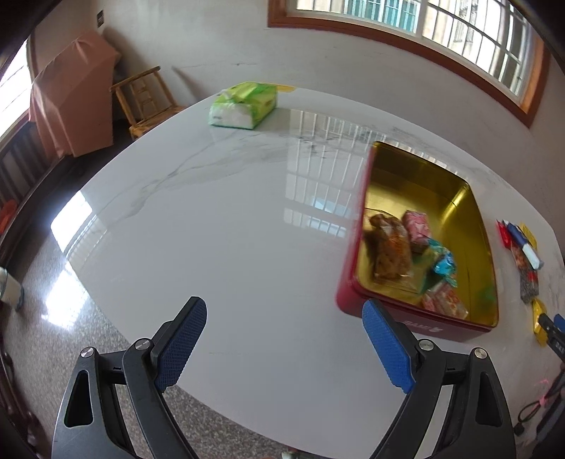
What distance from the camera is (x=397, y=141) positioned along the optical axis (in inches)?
15.04

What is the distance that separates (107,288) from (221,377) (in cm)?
16.2

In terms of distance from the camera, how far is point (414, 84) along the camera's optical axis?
0.712m

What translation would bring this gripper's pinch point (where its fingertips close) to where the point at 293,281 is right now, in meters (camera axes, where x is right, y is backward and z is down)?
(0.010, -0.071, 0.006)

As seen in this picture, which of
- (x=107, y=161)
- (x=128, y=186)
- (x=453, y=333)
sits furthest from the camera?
(x=107, y=161)

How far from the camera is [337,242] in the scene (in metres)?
0.229

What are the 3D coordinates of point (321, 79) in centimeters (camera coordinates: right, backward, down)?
(20.0, -90.0, -83.5)

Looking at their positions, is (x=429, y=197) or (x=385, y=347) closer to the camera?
(x=385, y=347)

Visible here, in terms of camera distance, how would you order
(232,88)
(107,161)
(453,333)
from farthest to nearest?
(107,161) → (232,88) → (453,333)

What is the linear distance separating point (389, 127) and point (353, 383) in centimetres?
51.1

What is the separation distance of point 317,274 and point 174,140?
0.353 metres

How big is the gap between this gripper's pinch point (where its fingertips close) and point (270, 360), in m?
0.073

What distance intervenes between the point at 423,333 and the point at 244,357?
170 mm

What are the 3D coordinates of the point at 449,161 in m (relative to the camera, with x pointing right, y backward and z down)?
(0.385, -0.371, -0.180)

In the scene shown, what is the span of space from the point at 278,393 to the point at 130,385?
0.135 m

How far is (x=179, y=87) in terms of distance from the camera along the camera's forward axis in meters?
1.175

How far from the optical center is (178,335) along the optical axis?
7.4cm

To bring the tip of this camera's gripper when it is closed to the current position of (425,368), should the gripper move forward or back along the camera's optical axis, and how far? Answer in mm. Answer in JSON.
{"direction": "back", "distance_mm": 77}

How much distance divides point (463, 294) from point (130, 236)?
0.416m

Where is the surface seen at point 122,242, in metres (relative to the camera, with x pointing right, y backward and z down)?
(-0.198, -0.215, 0.005)

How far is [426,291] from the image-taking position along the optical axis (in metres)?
0.178

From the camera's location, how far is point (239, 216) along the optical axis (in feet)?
0.799

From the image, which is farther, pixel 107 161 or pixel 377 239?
pixel 107 161

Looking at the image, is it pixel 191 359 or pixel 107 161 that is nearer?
pixel 191 359

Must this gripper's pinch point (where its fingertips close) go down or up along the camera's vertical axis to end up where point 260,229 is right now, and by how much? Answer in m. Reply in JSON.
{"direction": "up", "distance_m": 0.045}

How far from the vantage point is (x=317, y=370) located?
0.509 feet

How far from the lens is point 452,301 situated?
0.161 metres
